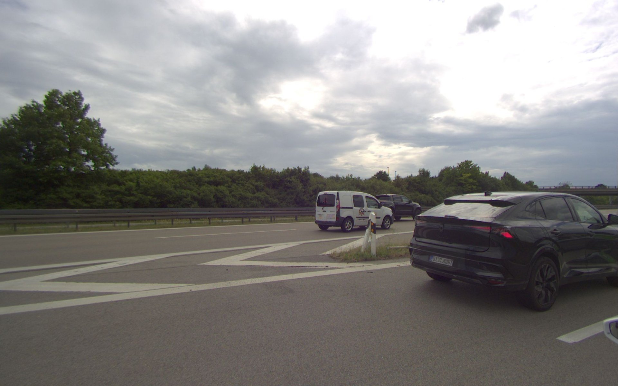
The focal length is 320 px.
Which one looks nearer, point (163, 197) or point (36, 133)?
point (36, 133)

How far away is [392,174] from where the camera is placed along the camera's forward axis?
69519mm

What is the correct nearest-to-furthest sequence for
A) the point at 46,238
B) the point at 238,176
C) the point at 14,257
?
1. the point at 14,257
2. the point at 46,238
3. the point at 238,176

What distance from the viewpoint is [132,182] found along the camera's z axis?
105 feet

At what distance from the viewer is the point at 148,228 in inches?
547

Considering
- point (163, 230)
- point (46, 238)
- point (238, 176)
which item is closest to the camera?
point (46, 238)

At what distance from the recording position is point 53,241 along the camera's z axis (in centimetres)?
961

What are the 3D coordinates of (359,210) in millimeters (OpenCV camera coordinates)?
(2178, 670, 14439)

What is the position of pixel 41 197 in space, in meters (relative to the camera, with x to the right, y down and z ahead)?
(-24.10, 0.23, 28.26)

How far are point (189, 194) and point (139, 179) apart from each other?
5.19 metres

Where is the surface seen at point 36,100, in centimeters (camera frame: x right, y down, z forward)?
(-2619, -871, 3020)

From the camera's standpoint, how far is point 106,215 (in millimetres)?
14429

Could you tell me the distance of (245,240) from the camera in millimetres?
10036

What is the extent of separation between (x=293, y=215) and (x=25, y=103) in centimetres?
3181

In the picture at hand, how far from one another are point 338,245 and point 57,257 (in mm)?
6787

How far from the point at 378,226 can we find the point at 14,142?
35123 mm

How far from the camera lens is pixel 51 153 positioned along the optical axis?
3019 centimetres

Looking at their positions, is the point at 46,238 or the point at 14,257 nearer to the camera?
the point at 14,257

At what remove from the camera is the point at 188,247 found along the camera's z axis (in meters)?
8.59

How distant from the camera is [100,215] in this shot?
14251 mm

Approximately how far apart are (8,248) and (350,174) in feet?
196

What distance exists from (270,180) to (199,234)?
3593 centimetres

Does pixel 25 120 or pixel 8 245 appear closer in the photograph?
pixel 8 245
